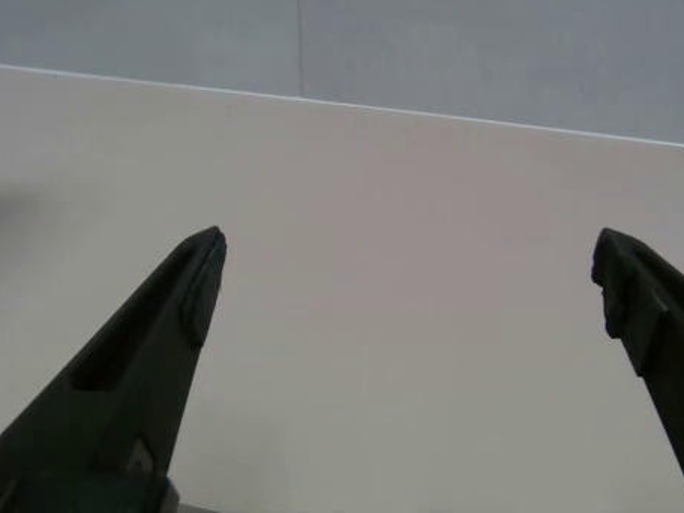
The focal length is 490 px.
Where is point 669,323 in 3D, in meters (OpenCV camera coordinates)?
(0.061, 0.012, 0.085)

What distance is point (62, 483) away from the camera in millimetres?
61

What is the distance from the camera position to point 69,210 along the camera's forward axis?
19.20 inches

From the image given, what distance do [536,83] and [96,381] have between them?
71.5 cm

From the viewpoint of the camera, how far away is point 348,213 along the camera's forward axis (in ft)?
1.561

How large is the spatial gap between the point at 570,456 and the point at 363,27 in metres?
0.595

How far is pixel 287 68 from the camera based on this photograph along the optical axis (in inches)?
29.13

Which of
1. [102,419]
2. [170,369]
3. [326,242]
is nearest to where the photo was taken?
[102,419]

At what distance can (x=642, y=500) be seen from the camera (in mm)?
283

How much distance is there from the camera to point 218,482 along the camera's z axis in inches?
11.74

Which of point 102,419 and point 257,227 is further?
point 257,227

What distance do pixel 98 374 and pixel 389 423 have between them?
0.878 ft

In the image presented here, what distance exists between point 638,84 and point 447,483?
608 mm

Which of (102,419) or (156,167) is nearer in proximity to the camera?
(102,419)

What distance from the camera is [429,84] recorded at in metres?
0.705

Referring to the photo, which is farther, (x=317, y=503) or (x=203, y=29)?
(x=203, y=29)

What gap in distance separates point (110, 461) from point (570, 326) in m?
0.376

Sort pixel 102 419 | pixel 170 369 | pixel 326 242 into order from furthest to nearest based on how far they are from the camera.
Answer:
1. pixel 326 242
2. pixel 170 369
3. pixel 102 419

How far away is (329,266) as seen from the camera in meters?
0.426

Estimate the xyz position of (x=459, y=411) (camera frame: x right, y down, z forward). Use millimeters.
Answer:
(80, 106, 326)

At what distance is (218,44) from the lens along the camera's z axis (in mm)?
747

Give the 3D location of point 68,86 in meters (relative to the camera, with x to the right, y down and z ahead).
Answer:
(-0.371, -0.232, 0.687)

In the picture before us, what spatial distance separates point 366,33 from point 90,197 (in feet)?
1.382
